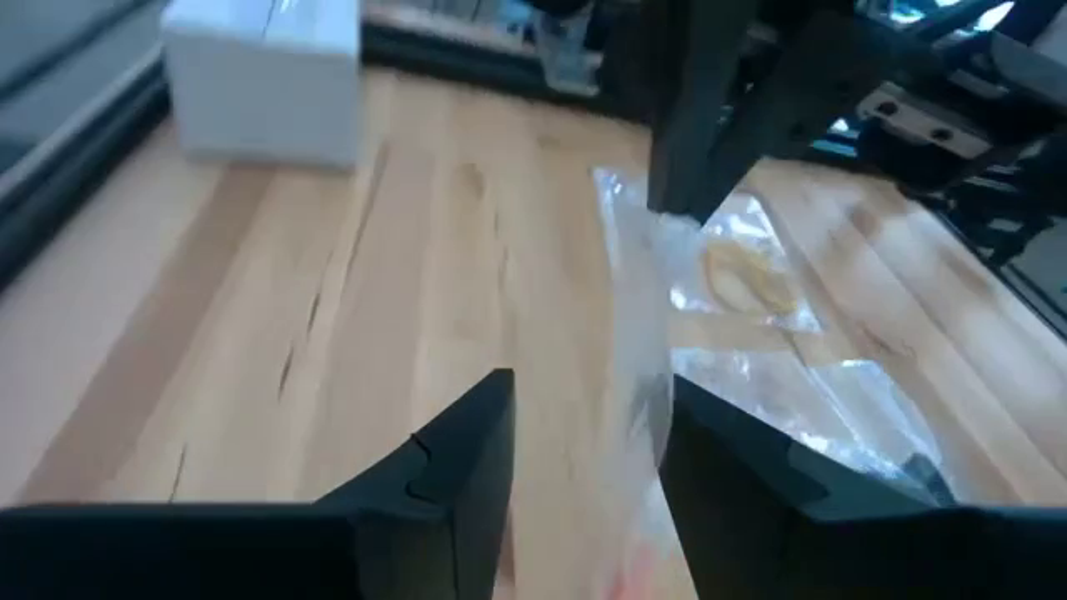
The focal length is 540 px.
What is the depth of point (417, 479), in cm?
6.3
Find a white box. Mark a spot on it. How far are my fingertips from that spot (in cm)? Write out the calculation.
Where the fingertips would meet: at (587, 399), depth ~ 11.0 cm
White box: at (260, 55), depth ~ 30.5 cm
Forward = object depth - fingertip depth = 30.5 - 11.0 = 19.5 cm
Right of the fingertips ~ -16.8 cm
Down from the fingertips ~ -16.1 cm
Straight-line distance = sqrt(forward**2 + right**2 + down**2) = sqrt(19.5**2 + (-16.8)**2 + (-16.1)**2) = 30.4 cm
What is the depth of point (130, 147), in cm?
32.4
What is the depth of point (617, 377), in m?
0.30
